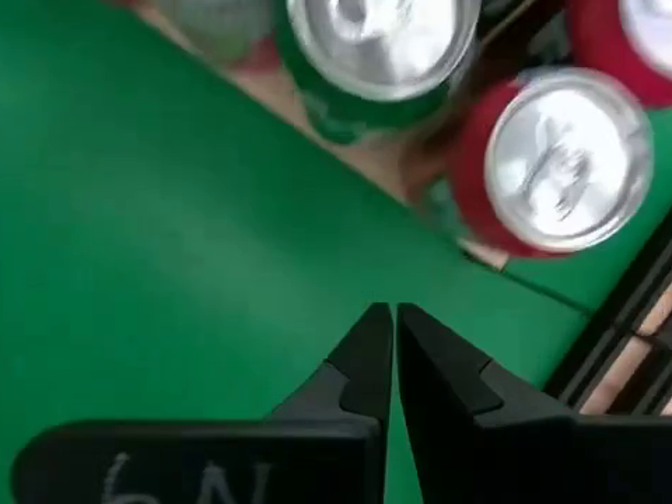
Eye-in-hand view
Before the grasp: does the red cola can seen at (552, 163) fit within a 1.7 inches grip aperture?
Nope
